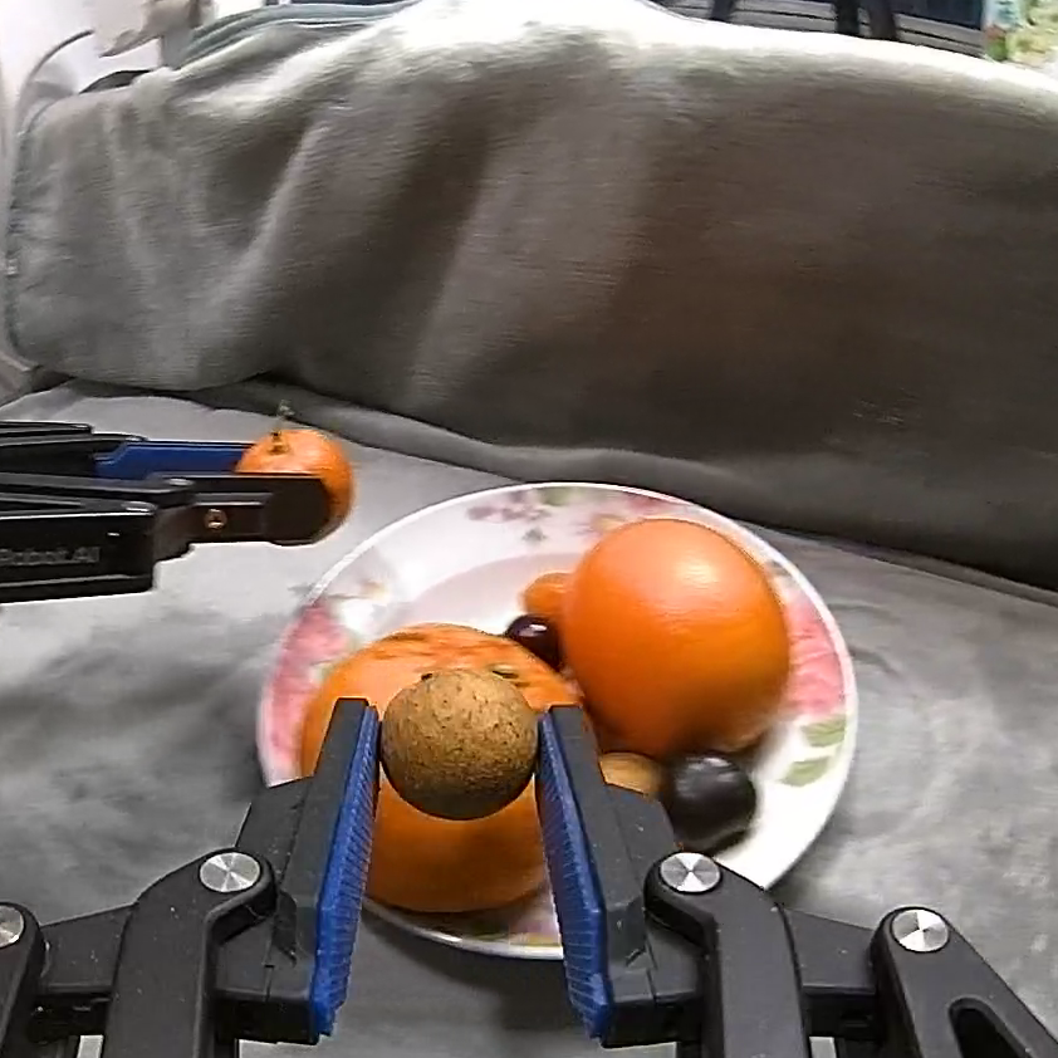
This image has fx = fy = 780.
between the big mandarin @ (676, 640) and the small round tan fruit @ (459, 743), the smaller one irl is the small round tan fruit.
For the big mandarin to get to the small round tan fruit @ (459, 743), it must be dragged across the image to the left.
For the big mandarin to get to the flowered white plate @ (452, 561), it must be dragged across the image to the left.
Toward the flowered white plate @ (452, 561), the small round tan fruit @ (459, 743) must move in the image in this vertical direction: up.
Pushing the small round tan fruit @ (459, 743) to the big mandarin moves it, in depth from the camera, farther
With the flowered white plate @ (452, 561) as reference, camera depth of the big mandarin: closer.
